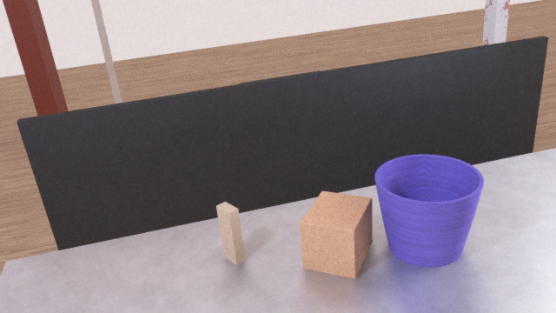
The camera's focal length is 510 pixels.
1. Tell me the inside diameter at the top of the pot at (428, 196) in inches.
5.5
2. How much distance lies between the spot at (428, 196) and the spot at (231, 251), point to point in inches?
12.6
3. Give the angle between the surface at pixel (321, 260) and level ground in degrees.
90
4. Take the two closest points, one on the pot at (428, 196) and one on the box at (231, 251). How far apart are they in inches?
7.9
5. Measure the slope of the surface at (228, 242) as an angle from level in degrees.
90
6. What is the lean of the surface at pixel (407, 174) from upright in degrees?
9
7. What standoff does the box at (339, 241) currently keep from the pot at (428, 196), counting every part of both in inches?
0.4
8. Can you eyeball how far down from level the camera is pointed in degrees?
25
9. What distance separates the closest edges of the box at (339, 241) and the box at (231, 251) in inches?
3.6
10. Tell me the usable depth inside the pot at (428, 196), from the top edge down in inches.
4.4
